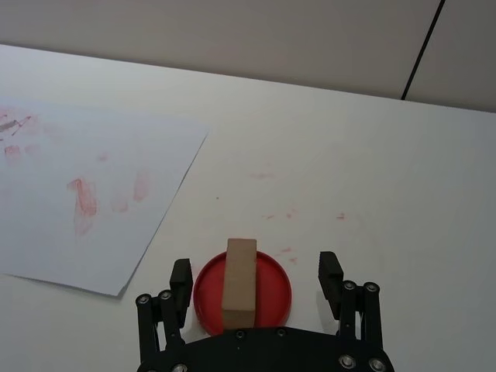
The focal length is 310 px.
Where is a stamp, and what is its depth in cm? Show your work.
Location: (241, 283)
Edge pixels: (223, 283), (256, 284)
Span in the image = sqrt((256 - 223)^2 + (284 - 283)^2) = 33 px
Actual span ≈ 2.0 cm
Depth = focal length * actual span / span in the image = 310 * 2.0 / 33 = 18.8 cm
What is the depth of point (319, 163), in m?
0.308
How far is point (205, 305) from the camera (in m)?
0.201
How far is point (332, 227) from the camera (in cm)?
25.7
